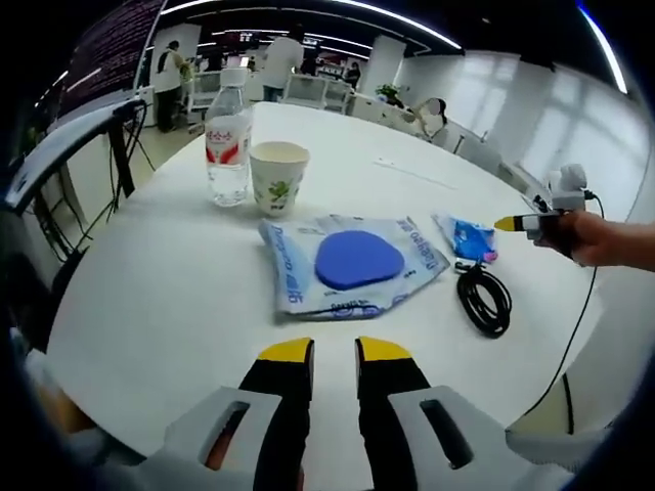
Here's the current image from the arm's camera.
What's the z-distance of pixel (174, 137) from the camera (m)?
2.12 m
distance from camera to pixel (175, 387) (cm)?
11 cm
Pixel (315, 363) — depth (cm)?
16 cm
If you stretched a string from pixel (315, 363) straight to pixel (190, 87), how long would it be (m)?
2.99 m
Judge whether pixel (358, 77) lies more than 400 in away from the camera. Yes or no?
no
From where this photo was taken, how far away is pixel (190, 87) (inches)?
64 in
